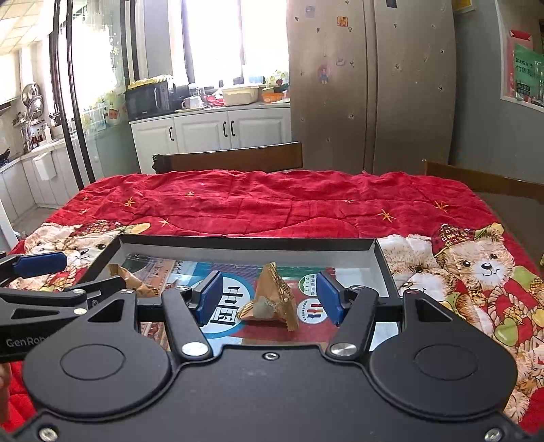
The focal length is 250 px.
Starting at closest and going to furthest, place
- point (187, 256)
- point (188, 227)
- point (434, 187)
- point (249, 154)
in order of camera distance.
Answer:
1. point (187, 256)
2. point (188, 227)
3. point (434, 187)
4. point (249, 154)

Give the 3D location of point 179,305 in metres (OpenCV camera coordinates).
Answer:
(-0.031, 0.031, 0.078)

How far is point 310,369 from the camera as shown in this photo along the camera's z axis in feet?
0.163

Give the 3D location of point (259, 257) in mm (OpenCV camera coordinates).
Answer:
(-11, 48, 278)

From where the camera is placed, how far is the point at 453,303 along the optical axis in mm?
207

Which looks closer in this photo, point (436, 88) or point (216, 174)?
point (216, 174)

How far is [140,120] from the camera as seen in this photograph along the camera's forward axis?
5.803ft

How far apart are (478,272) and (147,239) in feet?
1.376

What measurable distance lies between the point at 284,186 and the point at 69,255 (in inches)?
15.98

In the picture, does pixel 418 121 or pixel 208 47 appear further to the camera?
pixel 208 47

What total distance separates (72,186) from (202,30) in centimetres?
196.2

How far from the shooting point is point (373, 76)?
1.051 meters

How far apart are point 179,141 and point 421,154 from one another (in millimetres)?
1657

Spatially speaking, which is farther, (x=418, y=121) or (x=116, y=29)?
(x=116, y=29)

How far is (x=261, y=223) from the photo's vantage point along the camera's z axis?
368 millimetres

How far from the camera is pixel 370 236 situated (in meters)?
0.323

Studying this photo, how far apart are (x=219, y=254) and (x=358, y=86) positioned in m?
1.169

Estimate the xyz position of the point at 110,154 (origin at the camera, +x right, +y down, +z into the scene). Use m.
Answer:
(-1.356, -0.502, 1.807)

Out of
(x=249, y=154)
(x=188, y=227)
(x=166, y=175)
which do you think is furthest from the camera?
(x=249, y=154)

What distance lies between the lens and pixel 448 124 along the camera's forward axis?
1.062 metres

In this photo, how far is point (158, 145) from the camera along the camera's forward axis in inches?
73.08

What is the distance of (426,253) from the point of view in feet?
0.899

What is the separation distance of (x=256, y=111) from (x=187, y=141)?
58.1 centimetres
